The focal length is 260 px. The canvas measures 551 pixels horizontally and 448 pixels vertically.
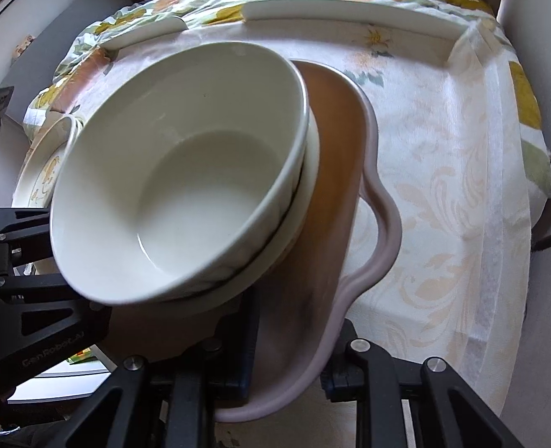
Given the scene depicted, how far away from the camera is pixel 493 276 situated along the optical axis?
0.09 m

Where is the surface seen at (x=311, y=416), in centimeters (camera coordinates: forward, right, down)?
(11.3, 1.9, 10.7)

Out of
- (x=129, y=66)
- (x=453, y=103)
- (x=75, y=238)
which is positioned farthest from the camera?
(x=129, y=66)

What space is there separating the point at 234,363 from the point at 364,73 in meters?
0.22

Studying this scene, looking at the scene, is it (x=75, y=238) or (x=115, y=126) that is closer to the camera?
(x=75, y=238)

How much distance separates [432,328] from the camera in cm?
11.4

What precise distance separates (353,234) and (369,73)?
14.5 cm

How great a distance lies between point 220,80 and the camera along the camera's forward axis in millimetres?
111

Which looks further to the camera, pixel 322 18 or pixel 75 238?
pixel 322 18

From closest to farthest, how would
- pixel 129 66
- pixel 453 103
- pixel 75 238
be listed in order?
1. pixel 75 238
2. pixel 453 103
3. pixel 129 66

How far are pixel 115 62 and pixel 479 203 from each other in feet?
1.80

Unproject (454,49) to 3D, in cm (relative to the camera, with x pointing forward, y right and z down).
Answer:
(14.7, 15.9, -16.0)

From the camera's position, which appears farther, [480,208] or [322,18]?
[322,18]

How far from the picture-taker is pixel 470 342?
0.293 feet

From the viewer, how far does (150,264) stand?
11.7 centimetres

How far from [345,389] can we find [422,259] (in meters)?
0.10

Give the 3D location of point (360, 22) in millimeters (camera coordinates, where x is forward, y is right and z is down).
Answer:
(195, 86, -211)

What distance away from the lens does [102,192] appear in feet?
0.37

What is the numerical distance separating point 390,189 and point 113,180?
163 millimetres

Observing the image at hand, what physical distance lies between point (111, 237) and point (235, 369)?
0.294 ft

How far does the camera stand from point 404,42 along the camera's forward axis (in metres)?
0.18

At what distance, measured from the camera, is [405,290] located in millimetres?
126

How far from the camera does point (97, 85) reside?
1.058ft
